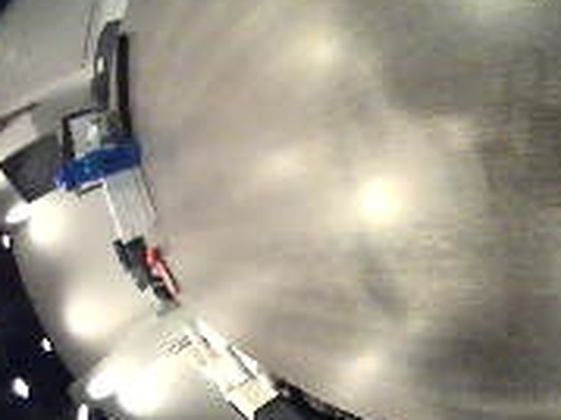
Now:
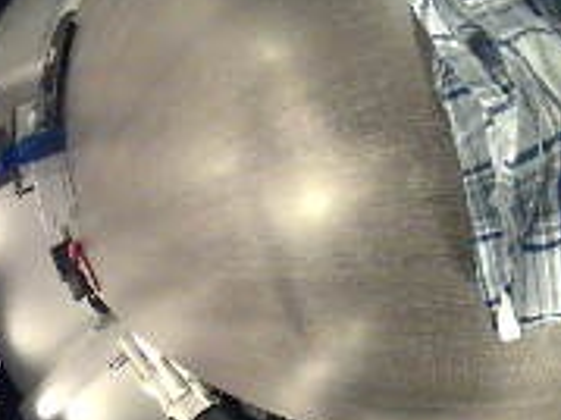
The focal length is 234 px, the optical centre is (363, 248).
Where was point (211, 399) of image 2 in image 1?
[277, 390]
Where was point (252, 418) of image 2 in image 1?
[312, 409]
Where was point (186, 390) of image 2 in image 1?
[249, 378]
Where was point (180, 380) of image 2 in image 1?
[243, 368]
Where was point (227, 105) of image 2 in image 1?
[423, 191]
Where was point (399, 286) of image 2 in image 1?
[551, 351]
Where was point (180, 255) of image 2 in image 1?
[323, 299]
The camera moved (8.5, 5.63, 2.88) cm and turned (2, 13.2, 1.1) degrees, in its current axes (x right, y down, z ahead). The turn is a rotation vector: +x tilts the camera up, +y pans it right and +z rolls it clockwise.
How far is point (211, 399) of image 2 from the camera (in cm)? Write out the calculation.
Same point in image 1: (277, 390)
Lens distortion: too large to triangulate
Depth by eye ≈ 93.4 cm
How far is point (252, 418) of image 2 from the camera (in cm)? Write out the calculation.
Same point in image 1: (312, 409)
Lens distortion: too large to triangulate
Depth by eye ≈ 104.5 cm
